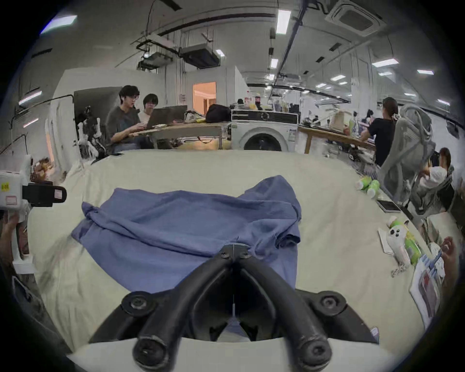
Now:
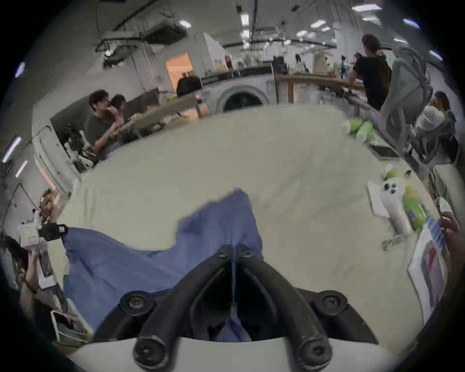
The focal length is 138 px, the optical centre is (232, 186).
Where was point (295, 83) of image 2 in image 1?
[314, 135]
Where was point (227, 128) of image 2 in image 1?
[256, 165]
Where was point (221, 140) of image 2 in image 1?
[253, 176]
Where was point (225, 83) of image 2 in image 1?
[252, 122]
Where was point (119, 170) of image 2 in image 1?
[134, 172]
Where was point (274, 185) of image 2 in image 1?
[309, 225]
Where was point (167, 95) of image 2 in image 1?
[195, 116]
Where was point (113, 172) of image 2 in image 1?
[127, 172]
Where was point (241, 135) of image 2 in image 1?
[271, 175]
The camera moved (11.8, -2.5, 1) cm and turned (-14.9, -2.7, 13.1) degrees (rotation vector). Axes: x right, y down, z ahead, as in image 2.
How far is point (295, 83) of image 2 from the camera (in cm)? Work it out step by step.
Match in image 1: (314, 135)
Lens distortion: too large to triangulate
Depth ≈ 81.8 cm
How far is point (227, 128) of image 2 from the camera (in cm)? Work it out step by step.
Match in image 1: (256, 165)
Lens distortion: small
Corrected for the turn = (256, 165) rotated by (14.9, 2.7, -13.1) degrees = (255, 119)
Disparity in x = 255 − 227 = 28 px
Pixels from centre = 255 − 232 = 23 px
Depth = (focal length × move right − pixels from centre × move ahead) ÷ disparity = (138 × 11.8 − 23 × 1) ÷ 28 = (1628.4 − 23) ÷ 28 = 1605.4 ÷ 28 = 57.3 cm
